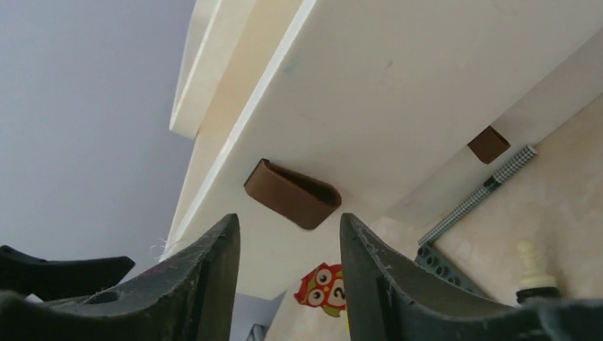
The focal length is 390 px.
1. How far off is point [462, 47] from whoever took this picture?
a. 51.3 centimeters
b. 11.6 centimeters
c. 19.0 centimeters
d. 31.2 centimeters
b
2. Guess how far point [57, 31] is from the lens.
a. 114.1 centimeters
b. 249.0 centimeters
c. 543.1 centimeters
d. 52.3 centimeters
d
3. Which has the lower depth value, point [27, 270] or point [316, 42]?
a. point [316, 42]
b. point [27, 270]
a
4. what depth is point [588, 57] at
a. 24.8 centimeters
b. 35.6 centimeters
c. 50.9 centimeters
a
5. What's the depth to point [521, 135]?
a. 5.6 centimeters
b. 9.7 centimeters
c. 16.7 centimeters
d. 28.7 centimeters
d
